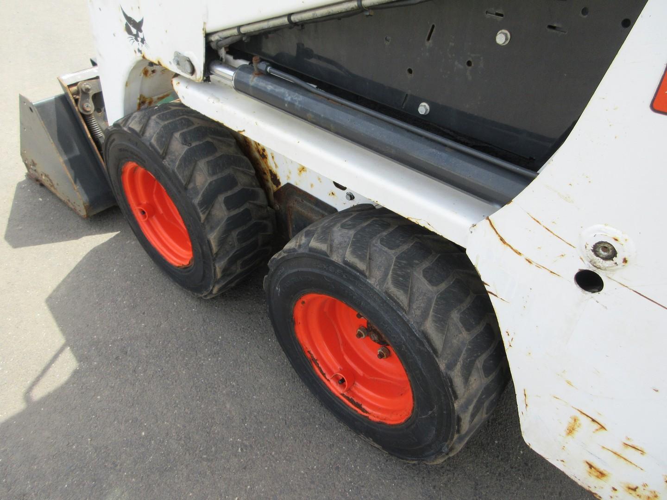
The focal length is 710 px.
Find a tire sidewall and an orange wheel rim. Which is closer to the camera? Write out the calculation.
Tire sidewall: at (401, 339), depth ≈ 166.4 cm
Orange wheel rim: at (353, 359), depth ≈ 211.0 cm
Comparison: 166.4 < 211.0
Closer: tire sidewall
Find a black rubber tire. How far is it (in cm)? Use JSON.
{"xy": [406, 316], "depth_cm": 163.0}
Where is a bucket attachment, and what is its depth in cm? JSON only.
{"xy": [64, 153], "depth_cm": 273.8}
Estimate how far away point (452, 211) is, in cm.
152.0
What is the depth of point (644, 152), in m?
1.216
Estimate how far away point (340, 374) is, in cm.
205.7
